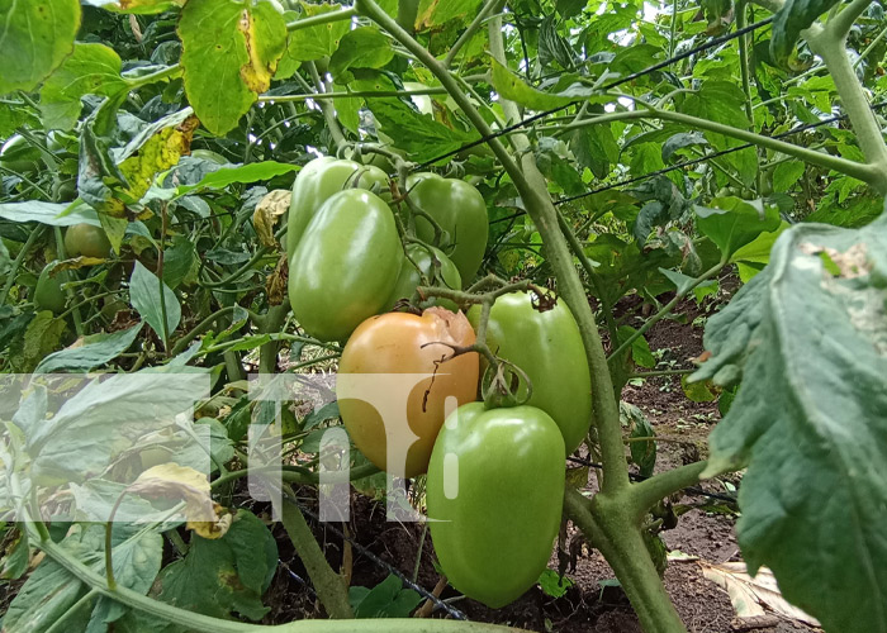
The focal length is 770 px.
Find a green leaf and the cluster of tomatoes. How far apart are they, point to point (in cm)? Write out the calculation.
Green leaf: at (238, 176), depth ~ 34.5 cm
Cluster of tomatoes: at (439, 367), depth ~ 29.8 cm
Offset across the image ~ 12.2 cm
Depth offset = 34.5 - 29.8 = 4.7 cm
Straight-line distance = sqrt(offset across the image**2 + depth offset**2) = sqrt(12.2**2 + 4.7**2) = 13.1 cm
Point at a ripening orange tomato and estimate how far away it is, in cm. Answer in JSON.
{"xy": [404, 385], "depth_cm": 29.9}
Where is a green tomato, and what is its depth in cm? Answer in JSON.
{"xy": [494, 499], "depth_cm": 27.0}
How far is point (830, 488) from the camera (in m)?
0.17
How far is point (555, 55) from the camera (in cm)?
46.2
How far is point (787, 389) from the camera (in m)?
0.18
